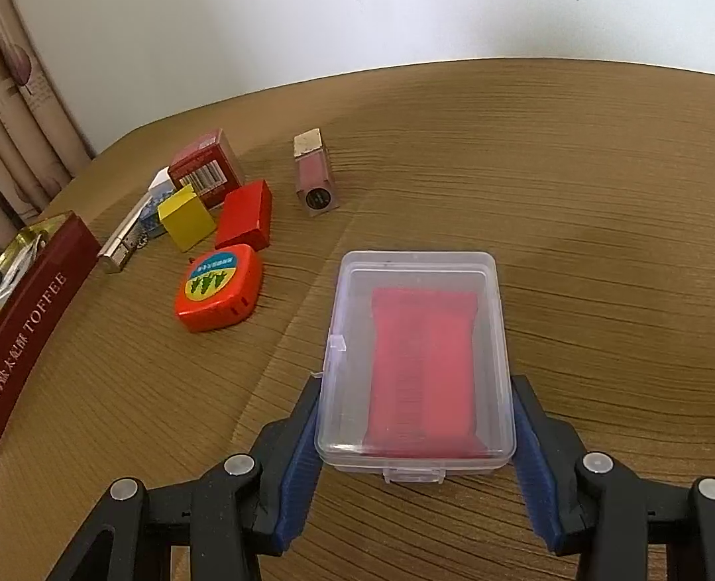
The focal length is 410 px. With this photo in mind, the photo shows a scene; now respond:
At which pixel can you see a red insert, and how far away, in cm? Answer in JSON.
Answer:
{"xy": [421, 362], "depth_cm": 10.5}

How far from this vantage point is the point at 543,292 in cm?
15.8

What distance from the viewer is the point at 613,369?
0.410ft

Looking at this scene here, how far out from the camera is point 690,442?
0.311ft

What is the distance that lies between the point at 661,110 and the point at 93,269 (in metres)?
0.523

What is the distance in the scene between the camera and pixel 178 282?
10.41 inches

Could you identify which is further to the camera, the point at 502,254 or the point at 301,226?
the point at 301,226

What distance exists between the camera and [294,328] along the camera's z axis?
7.72 inches

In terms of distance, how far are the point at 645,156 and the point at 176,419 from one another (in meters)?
0.300

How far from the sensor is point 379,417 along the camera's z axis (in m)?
0.098

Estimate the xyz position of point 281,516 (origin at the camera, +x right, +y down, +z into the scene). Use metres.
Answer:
(-0.016, 0.044, 0.070)

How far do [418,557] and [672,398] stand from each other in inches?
4.05

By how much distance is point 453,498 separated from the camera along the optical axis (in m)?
0.119

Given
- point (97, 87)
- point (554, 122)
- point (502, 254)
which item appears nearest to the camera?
point (502, 254)

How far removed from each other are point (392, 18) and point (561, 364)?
40.9cm

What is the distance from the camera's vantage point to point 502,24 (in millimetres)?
327

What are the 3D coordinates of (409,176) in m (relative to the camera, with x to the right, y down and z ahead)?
(0.032, -0.072, 0.249)

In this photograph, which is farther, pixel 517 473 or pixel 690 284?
pixel 690 284
